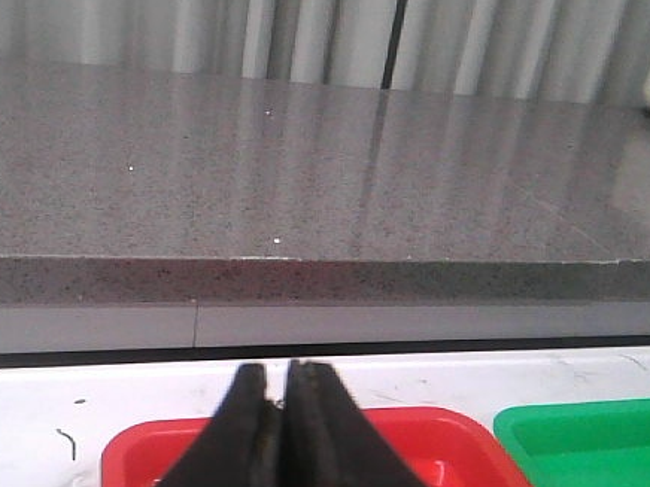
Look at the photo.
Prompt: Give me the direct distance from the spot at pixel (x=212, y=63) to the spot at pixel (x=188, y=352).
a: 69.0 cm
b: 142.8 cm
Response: a

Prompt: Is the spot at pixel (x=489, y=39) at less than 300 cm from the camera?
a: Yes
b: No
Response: a

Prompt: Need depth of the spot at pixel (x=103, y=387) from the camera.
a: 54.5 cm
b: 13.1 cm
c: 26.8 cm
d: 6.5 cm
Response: a

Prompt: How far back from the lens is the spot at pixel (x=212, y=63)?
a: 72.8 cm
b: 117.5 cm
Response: b

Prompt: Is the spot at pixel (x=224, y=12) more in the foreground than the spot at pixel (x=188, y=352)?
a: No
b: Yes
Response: a

